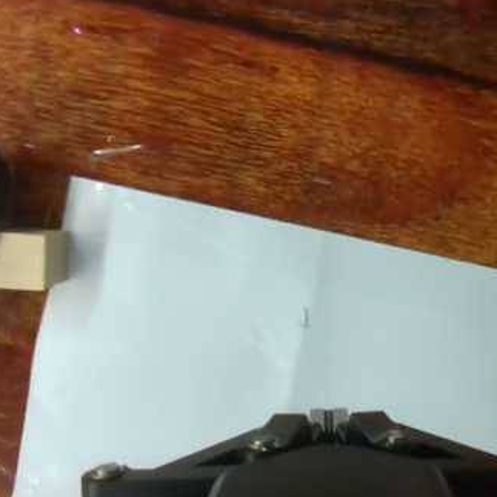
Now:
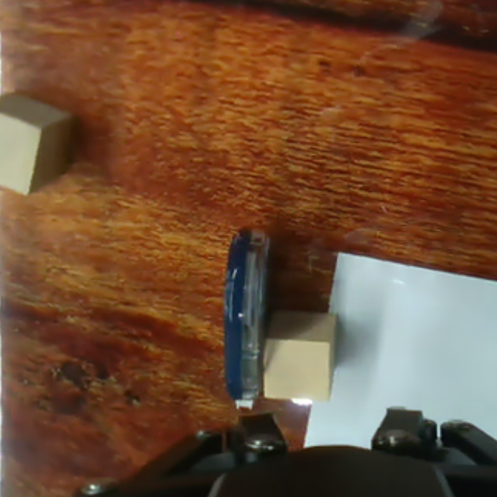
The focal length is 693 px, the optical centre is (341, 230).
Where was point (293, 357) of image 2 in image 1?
[11, 252]
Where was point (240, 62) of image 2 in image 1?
[2, 19]
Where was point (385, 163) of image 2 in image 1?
[111, 103]
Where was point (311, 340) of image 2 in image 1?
[28, 234]
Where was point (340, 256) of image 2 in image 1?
[73, 179]
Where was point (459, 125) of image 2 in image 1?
[168, 74]
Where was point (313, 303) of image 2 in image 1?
[49, 222]
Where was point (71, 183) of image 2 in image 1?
out of view
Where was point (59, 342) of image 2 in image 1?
out of view
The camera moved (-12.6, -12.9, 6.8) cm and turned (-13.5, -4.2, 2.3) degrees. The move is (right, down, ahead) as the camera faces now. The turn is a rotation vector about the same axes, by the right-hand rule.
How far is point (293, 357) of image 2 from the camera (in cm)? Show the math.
Same point in image 1: (11, 252)
Lens distortion: small
Without the rotation = (11, 252) rotated by (13.5, 4.2, -2.3) degrees = (64, 101)
Shift in y = 101 - 357 = -256 px
Pixels from centre = 101 - 230 = -129 px
Depth = (focal length × move down - pixels from centre × move ahead) / shift = (693 × (-12.9) - (-129) × 6.8) / (-256) = (-8939.7 - (-877.2)) / (-256) = -8062.5 / (-256) = 31.5 cm
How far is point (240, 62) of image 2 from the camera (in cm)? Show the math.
Same point in image 1: (2, 19)
Lens distortion: small
Without the rotation = (2, 19) rotated by (13.5, 4.2, -2.3) degrees = (20, -151)
Shift in x = 20 - 240 = -220 px
Pixels from centre = 20 - 341 = -321 px
Depth = (focal length × move right - pixels from centre × move ahead) / shift = (693 × (-12.6) - (-321) × 6.8) / (-220) = (-8731.8 - (-2182.8)) / (-220) = -6549 / (-220) = 29.8 cm
